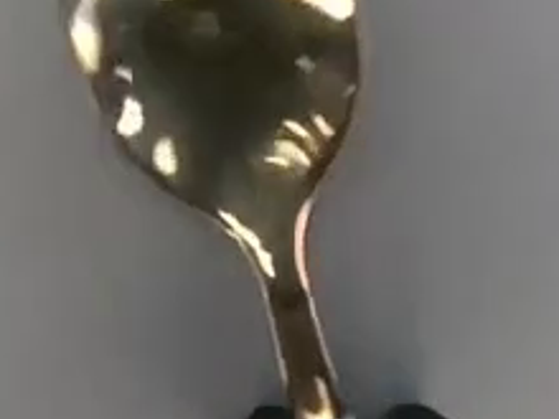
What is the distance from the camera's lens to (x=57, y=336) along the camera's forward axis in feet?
0.280

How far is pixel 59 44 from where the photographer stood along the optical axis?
0.074m

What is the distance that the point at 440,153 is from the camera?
3.16 inches

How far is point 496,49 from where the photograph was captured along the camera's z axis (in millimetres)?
78

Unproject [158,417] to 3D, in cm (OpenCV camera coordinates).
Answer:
(-1.3, 2.3, 8.8)

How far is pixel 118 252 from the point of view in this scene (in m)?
0.080

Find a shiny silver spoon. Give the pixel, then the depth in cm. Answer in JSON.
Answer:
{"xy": [212, 19], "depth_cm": 7.3}

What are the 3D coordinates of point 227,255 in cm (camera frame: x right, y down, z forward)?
(-0.5, 0.5, 7.9)

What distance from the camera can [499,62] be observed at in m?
0.078

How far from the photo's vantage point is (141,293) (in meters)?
0.083

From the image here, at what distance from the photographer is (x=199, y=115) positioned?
0.076m

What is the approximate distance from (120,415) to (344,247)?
0.103ft

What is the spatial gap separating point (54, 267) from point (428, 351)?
0.040 metres

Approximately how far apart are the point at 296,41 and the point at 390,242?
22mm
